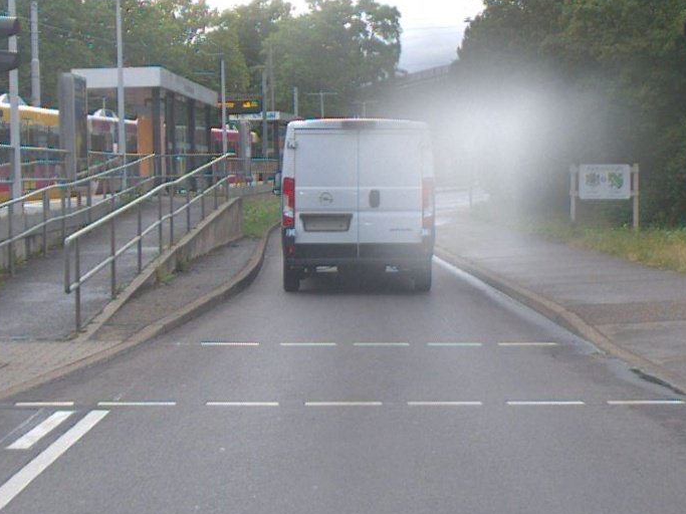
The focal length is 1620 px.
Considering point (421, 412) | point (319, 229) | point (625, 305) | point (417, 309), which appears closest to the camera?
point (421, 412)

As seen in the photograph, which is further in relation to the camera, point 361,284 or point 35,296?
point 361,284

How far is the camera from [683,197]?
32036 mm

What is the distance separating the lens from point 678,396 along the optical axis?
11.0m

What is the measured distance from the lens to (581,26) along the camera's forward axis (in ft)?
111

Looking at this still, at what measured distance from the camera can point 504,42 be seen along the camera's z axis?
43.1 m

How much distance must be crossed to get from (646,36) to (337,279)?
12201 mm

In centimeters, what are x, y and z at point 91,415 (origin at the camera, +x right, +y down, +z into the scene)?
(-156, 93, 1020)

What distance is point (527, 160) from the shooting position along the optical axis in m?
43.8

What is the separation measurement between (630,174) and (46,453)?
24.1m

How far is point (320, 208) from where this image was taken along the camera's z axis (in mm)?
20635

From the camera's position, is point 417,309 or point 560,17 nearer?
point 417,309

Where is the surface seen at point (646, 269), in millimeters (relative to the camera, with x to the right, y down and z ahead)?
(4026, 159, 21418)

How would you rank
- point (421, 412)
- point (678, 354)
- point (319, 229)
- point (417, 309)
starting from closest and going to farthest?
1. point (421, 412)
2. point (678, 354)
3. point (417, 309)
4. point (319, 229)

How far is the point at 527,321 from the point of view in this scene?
54.5 feet

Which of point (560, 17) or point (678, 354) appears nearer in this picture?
point (678, 354)

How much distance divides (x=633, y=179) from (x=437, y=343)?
58.8ft

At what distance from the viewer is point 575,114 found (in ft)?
112

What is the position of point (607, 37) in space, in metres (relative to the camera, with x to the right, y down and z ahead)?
(5.44, -4.30, 33.08)

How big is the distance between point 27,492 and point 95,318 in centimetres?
853

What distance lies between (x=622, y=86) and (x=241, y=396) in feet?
74.6

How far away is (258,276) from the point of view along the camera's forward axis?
933 inches

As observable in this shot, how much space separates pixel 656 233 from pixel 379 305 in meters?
9.67
